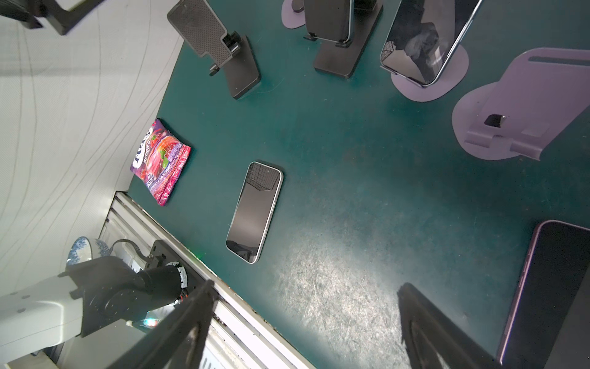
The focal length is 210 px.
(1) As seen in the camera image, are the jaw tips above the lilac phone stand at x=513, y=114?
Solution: no
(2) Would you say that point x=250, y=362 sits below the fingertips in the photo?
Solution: yes
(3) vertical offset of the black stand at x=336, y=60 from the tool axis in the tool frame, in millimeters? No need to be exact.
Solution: 95 up
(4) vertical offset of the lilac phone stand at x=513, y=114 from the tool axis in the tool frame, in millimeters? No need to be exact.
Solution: 53 up
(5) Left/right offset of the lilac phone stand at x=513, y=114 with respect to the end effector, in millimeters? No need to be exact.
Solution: 180 to the right
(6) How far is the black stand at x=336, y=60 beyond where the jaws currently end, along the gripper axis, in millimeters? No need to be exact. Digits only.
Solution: 300
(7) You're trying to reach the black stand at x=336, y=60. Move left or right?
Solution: right
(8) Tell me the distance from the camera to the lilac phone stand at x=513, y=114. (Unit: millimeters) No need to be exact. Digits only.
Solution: 177
